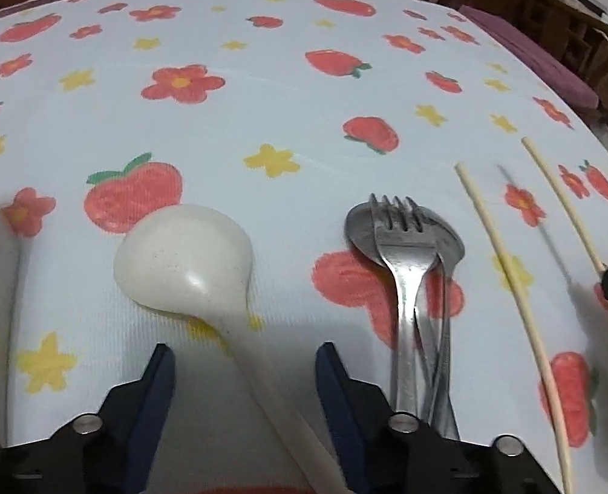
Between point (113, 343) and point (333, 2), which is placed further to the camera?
point (333, 2)

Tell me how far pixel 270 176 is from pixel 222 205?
3.0cm

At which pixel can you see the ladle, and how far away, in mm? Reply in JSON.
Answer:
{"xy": [187, 266], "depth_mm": 126}

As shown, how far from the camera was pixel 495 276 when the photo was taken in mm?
172

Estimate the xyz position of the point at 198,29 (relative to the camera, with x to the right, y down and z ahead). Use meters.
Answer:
(-0.088, -0.199, 0.286)

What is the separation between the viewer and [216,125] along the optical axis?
201 mm

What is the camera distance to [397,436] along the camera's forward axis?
2.89 inches

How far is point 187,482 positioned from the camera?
0.322ft

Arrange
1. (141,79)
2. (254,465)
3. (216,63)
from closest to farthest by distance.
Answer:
(254,465)
(141,79)
(216,63)

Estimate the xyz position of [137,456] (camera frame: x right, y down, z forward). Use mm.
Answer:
(-36, 48, 68)

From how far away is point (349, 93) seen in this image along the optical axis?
0.808ft

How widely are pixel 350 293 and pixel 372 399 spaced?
2.56 inches

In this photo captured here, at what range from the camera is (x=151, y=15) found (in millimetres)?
303

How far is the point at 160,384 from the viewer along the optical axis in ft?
0.313

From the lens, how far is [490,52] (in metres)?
0.397

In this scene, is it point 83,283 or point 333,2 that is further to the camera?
point 333,2

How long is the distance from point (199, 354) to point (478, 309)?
0.124 meters

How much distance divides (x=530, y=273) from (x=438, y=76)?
20.5 centimetres
